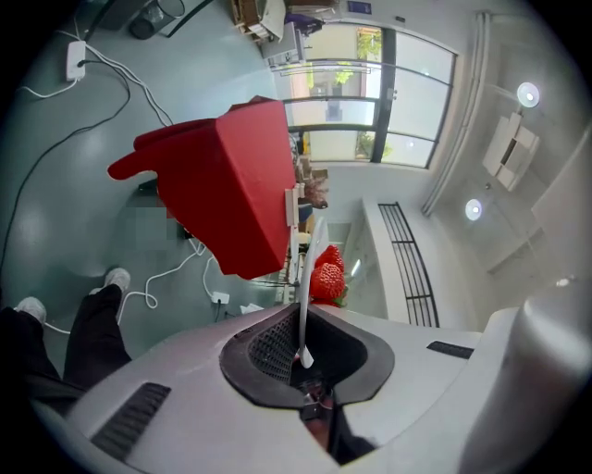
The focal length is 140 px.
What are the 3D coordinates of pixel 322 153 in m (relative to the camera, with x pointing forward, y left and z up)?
(3.599, -0.653, 2.333)

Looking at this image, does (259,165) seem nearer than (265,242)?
Yes

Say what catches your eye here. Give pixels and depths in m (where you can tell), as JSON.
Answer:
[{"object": "strawberries", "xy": [326, 276]}, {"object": "plate", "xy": [306, 278]}, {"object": "table", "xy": [231, 176], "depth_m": 0.327}]

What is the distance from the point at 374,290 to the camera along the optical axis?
3.482 m

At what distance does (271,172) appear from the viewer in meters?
0.565

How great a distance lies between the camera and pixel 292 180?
96.4cm

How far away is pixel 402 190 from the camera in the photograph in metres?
3.789

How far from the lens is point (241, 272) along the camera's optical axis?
0.789 metres

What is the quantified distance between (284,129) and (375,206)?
4128 millimetres

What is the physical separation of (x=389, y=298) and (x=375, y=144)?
3.872 meters

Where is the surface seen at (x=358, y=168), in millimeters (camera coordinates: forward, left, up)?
(3502, -1639, 1851)

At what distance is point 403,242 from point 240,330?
444.7cm

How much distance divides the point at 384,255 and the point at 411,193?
8.536 ft

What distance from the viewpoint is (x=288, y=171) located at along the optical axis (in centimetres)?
83.8

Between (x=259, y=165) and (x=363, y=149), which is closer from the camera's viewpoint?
(x=259, y=165)

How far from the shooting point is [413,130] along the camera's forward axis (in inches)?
101.51

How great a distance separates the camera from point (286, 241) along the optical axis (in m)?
0.823

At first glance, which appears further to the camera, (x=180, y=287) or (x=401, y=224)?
(x=401, y=224)
